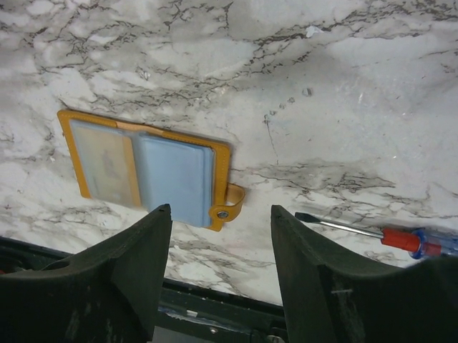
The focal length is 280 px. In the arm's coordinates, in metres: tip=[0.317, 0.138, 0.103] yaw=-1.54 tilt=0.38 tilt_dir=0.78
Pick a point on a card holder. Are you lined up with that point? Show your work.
Card holder: at (123, 187)
Where the gripper would land: (253, 136)
Error right in the image ≈ -0.128 m
Error up in the image ≈ -0.066 m
Image right, in the arm's axes = (cos(yaw), sin(yaw)) = (cos(-1.54), sin(-1.54)) = (0.031, -1.000)
Image up, in the arm's axes = (-sin(yaw), cos(yaw)) = (1.000, 0.031)
Move = error right × image right + error up × image up = -0.128 × (0.031, -1.000) + (-0.066) × (1.000, 0.031) = (-0.070, 0.126) m
Target = tip + move = (0.317, 0.138) + (-0.070, 0.126) = (0.247, 0.264) m
Length of the move = √((-0.070)² + 0.126²) = 0.144 m
Lined up (within 0.02 m)? 0.144 ≥ 0.02, so no
